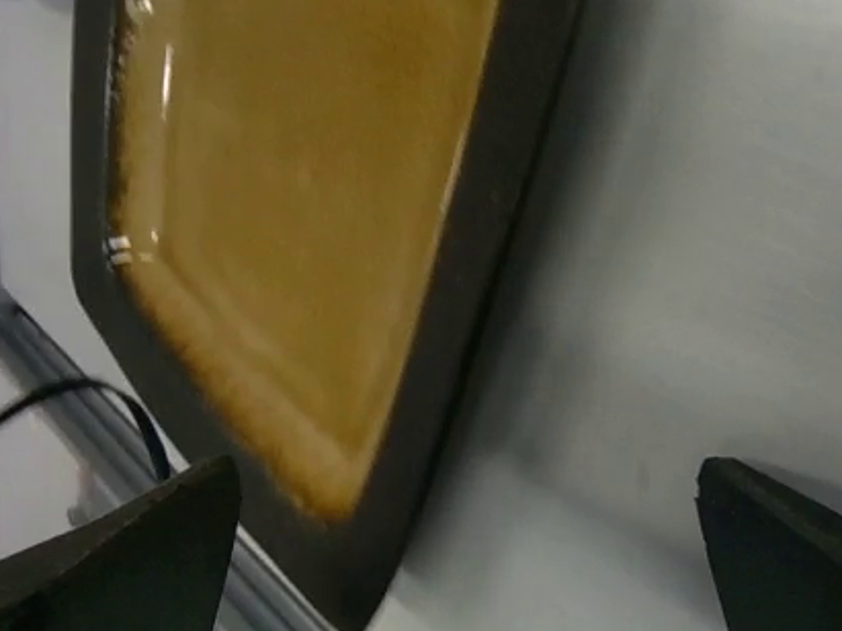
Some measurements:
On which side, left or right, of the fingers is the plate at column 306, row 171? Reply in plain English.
Measured against the claw, the plate at column 306, row 171 lies left.
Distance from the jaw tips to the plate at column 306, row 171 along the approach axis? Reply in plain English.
The plate at column 306, row 171 lies ahead of the gripper tips, along the gripper axis, by 95 mm.
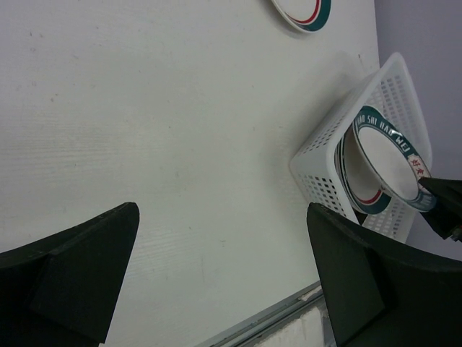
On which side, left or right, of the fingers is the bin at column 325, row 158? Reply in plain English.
Measured against the claw, the bin at column 325, row 158 lies right.
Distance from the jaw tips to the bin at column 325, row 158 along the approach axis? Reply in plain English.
The bin at column 325, row 158 lies ahead of the gripper tips, along the gripper axis, by 165 mm.
